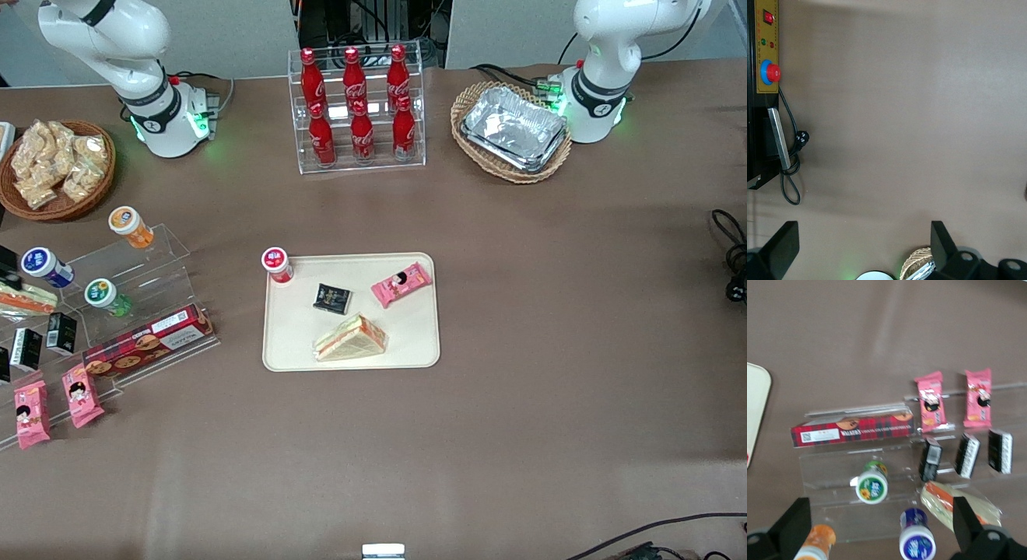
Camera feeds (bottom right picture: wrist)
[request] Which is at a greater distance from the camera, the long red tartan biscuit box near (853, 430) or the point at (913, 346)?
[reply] Probably the point at (913, 346).
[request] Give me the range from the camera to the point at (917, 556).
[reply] I'd estimate 0.369 meters.
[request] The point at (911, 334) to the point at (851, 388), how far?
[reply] Around 0.188 meters.
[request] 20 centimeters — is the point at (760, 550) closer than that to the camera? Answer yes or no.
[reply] Yes
